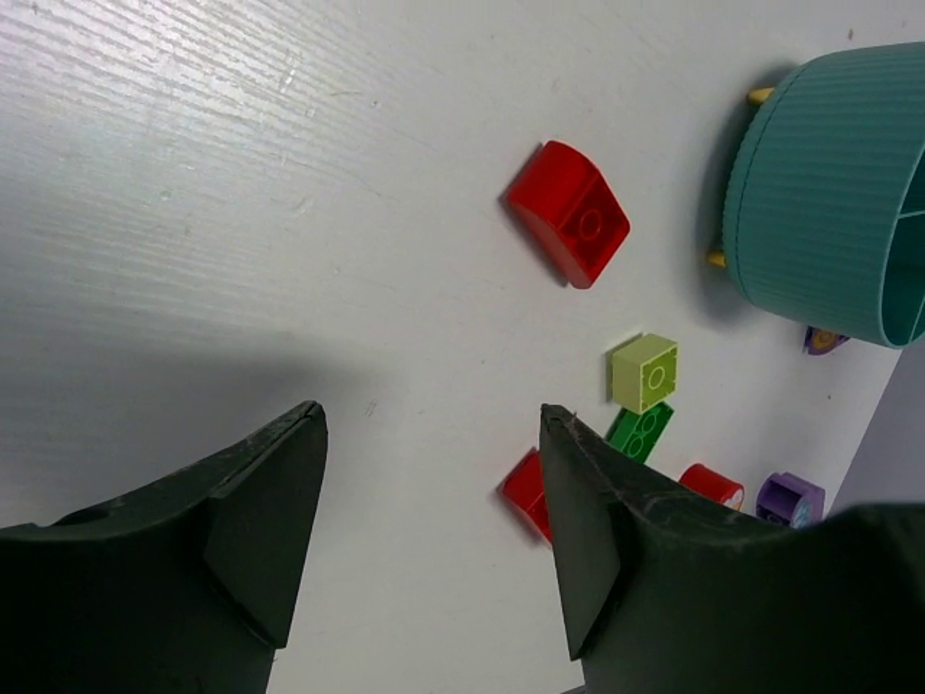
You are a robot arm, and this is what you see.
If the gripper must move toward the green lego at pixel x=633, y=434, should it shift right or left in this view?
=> right
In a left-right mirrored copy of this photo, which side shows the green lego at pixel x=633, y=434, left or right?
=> left
